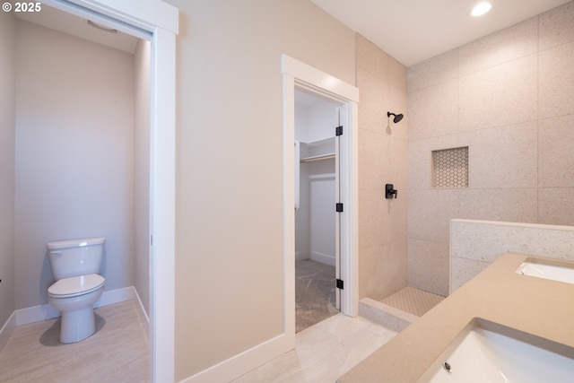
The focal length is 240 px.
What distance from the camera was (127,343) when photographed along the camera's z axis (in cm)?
190

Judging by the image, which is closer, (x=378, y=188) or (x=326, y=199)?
(x=378, y=188)

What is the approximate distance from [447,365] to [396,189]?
2.42m

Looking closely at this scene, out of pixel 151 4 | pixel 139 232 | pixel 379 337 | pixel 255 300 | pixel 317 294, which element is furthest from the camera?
pixel 317 294

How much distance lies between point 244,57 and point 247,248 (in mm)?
1295

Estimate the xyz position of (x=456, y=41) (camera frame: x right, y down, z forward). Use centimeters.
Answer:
(178, -157, 246)

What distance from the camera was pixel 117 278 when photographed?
8.48ft

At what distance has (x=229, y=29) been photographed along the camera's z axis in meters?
1.52

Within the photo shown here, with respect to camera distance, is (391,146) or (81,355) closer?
(81,355)

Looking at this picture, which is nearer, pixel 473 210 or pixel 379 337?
pixel 379 337

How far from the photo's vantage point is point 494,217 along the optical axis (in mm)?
2305

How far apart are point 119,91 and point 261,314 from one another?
275 centimetres

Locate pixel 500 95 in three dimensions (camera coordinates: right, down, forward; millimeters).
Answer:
(2065, -930, 2279)

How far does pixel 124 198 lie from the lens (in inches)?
104

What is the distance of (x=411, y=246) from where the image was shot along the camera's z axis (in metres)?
2.92

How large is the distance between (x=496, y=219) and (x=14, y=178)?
14.7 feet

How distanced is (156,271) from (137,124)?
1.86 m

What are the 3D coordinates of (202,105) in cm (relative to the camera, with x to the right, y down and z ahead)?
(-52, -53, 143)

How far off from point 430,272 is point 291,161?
2.22 m

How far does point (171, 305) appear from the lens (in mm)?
1307

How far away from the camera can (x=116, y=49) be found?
2.58 meters

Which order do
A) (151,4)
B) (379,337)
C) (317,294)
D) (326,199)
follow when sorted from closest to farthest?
(151,4)
(379,337)
(317,294)
(326,199)

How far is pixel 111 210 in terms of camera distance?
2.56 metres
